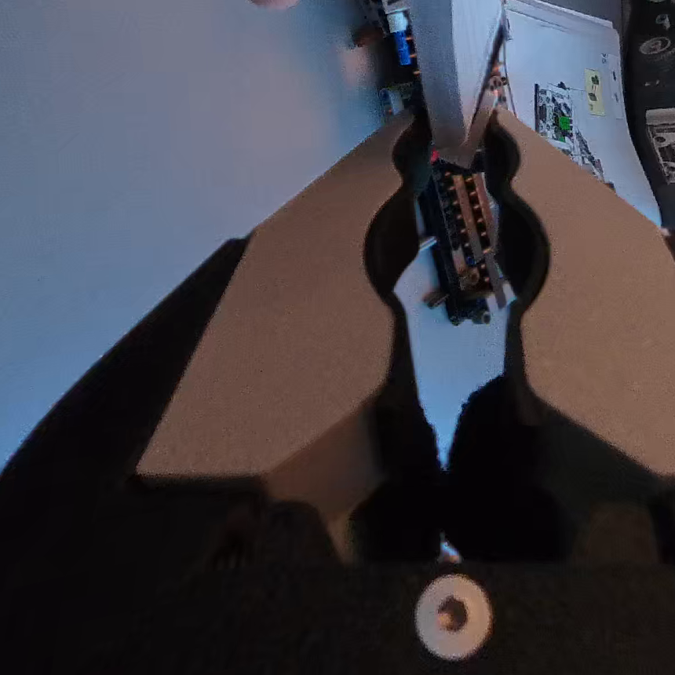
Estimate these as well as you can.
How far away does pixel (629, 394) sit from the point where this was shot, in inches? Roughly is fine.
3 in
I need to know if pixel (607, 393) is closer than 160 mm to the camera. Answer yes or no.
yes
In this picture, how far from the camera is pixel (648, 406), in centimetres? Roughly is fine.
7 cm
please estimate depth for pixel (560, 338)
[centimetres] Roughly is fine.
8 cm
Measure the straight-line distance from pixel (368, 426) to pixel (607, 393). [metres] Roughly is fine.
0.03 m
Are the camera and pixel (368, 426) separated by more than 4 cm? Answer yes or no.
yes
